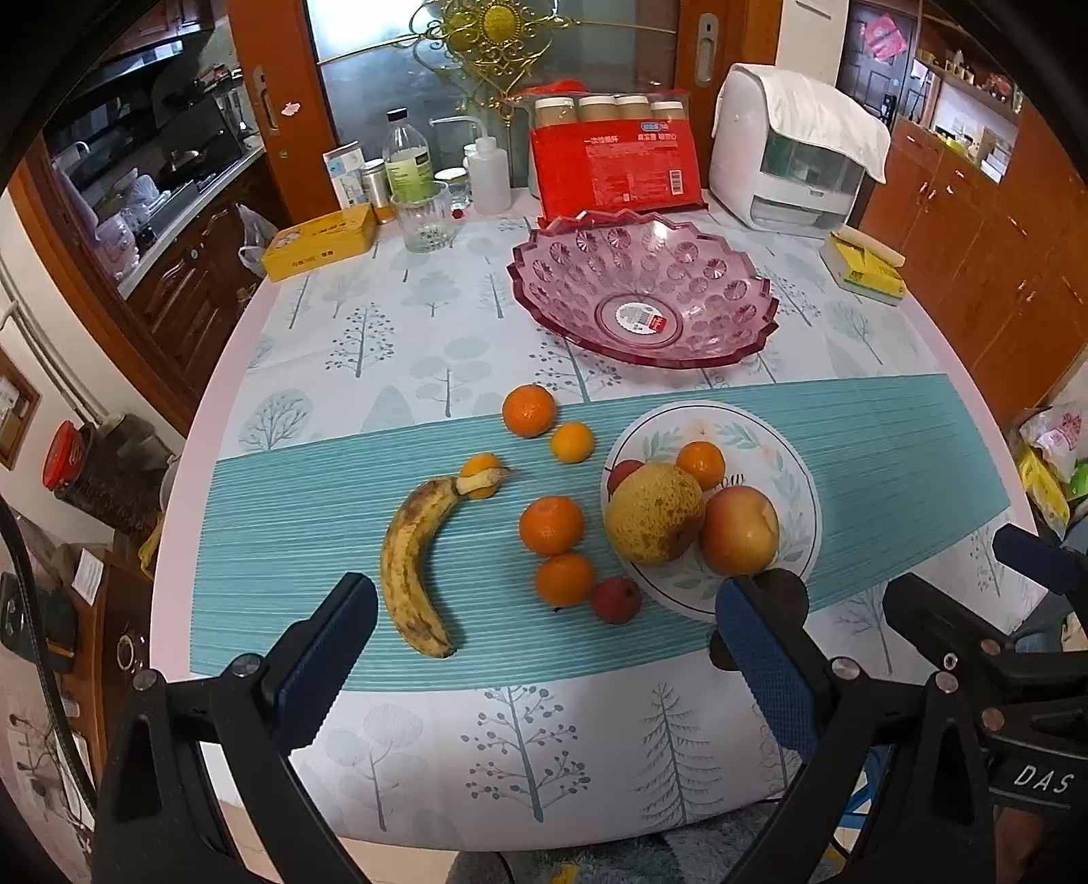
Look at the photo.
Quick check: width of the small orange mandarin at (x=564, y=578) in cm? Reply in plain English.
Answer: It's about 3.9 cm across.
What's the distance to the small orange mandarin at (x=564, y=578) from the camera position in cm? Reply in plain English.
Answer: Somewhere near 26.5 cm.
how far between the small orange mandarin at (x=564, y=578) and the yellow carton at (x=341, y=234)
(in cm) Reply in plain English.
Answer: Straight line: 57.0 cm.
